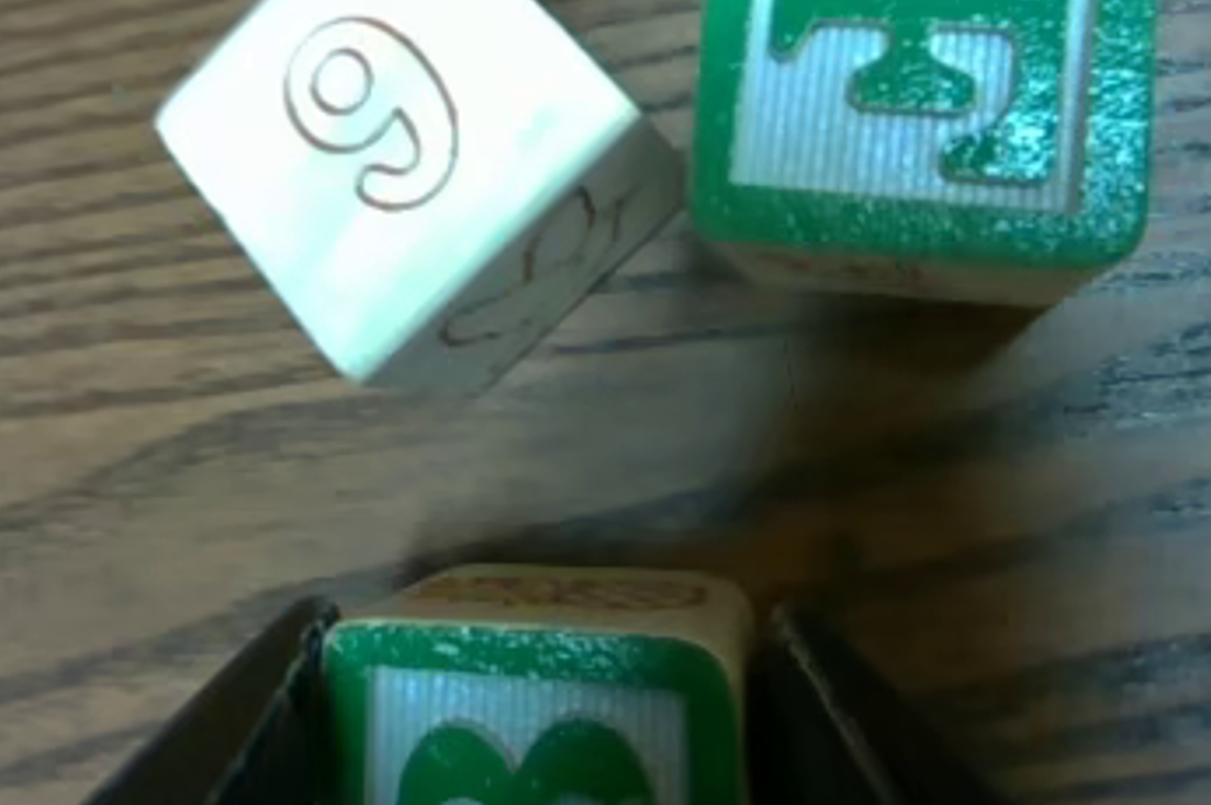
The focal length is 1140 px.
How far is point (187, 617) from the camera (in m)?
0.12
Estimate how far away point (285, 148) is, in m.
0.09
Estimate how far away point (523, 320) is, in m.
0.10
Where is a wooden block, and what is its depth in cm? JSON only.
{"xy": [533, 687], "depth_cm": 7.7}
